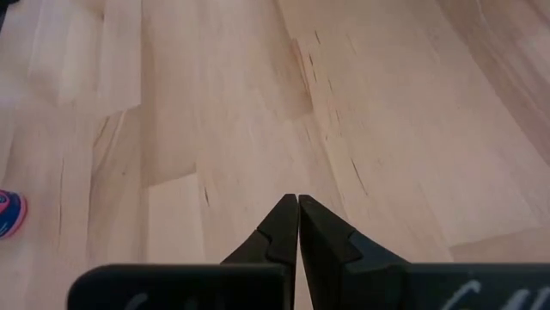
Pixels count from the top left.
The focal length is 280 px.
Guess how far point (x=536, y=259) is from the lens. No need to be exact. 14 centimeters
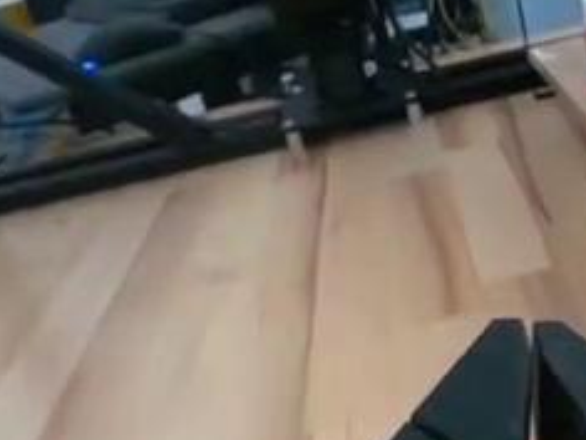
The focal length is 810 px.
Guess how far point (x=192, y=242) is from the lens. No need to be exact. 60 centimeters
